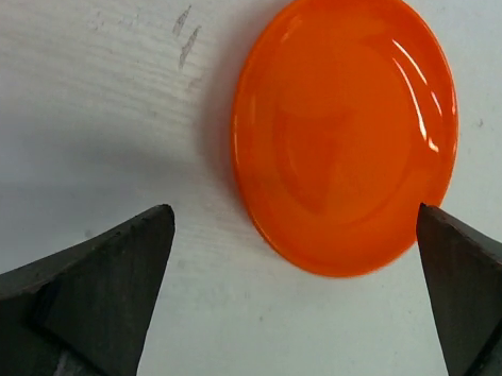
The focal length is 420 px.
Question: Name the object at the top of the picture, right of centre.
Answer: An orange plate

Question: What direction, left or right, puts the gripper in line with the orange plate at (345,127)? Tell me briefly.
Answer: Easy: right.

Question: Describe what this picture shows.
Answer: A shiny orange plate lies on a pale, scuffed surface, with the dark fingers of a gripper at the lower left and right edges.

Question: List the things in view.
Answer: An orange plate, a pale surface and two dark gripper fingers are in view.

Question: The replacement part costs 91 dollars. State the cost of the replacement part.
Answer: The replacement part costs 91 dollars.

